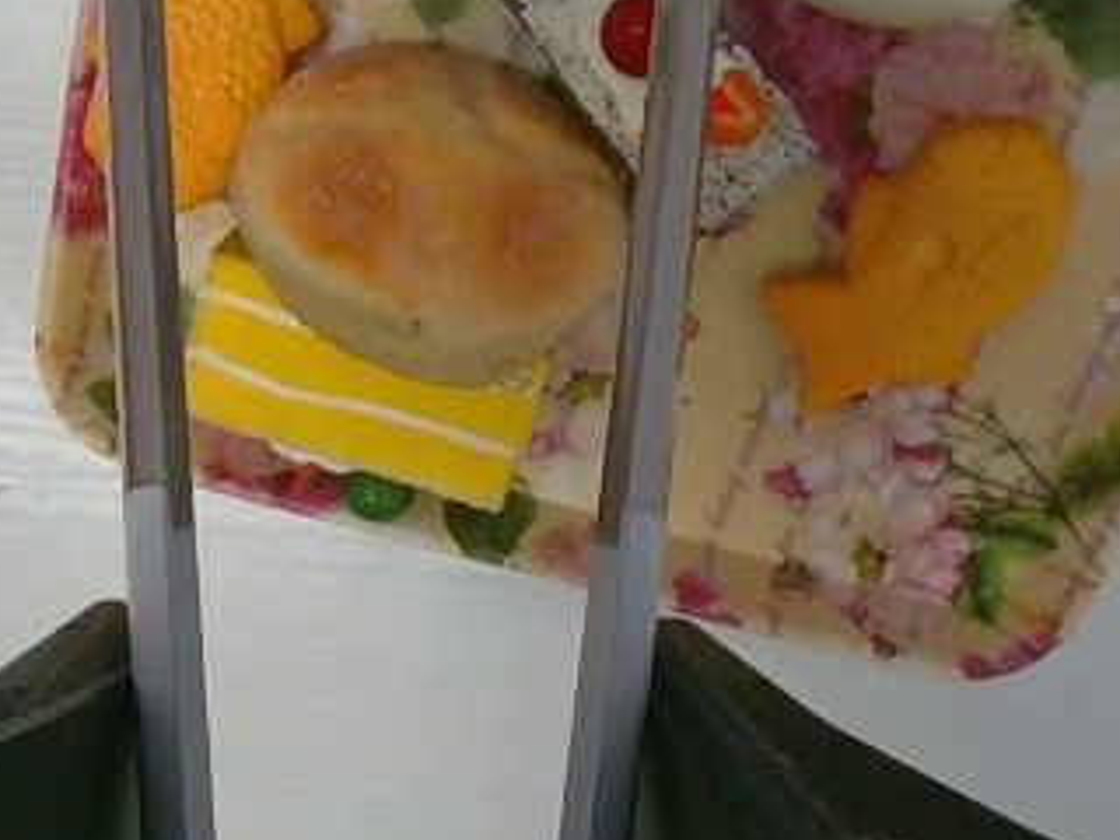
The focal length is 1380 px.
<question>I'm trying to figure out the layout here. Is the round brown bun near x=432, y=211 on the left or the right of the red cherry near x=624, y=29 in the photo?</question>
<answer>left</answer>
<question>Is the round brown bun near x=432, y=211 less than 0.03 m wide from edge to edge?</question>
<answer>no</answer>
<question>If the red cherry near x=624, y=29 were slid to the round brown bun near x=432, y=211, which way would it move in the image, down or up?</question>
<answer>down</answer>
